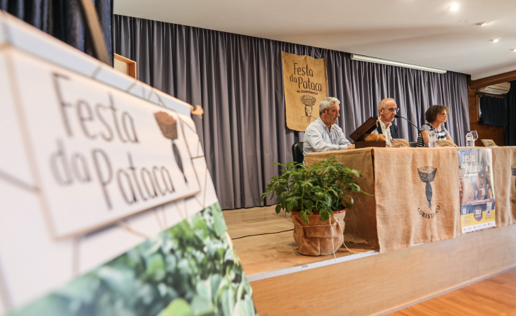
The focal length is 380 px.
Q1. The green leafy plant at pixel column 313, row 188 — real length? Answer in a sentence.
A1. I'd guess 0.75 meters.

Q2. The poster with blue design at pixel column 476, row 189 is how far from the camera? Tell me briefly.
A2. Maybe 3.24 meters.

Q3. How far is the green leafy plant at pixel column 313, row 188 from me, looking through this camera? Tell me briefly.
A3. Depth: 2.55 meters.

